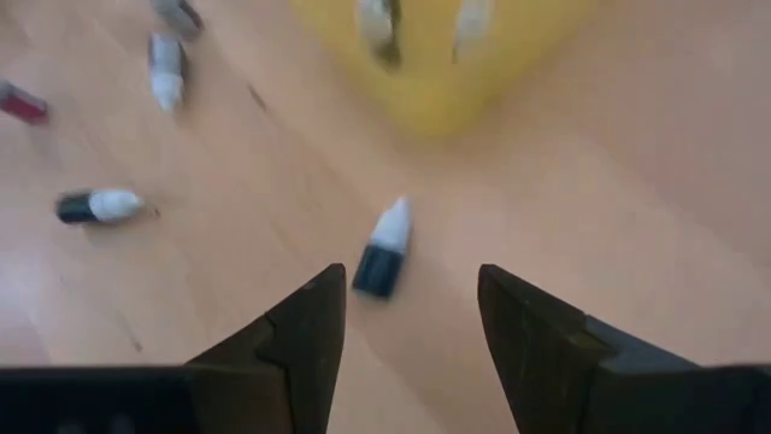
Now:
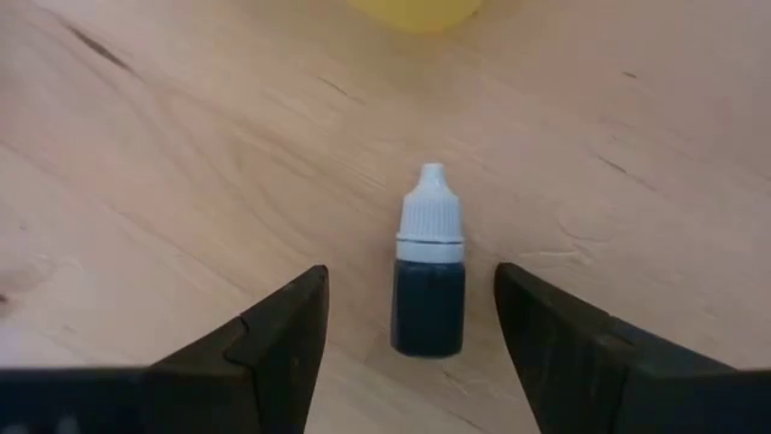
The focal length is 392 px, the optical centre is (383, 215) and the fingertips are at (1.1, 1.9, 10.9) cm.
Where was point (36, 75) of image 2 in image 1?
[223, 103]
